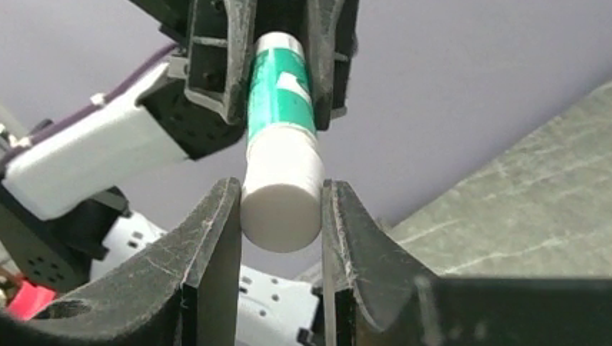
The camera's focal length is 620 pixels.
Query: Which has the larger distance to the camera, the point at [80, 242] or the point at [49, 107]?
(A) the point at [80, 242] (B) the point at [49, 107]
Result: B
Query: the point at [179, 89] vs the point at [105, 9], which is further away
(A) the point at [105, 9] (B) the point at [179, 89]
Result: A
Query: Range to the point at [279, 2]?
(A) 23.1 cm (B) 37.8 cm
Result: A
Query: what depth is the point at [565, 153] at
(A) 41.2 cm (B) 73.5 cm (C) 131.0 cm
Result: B
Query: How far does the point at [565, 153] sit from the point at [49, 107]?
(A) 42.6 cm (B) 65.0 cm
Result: B
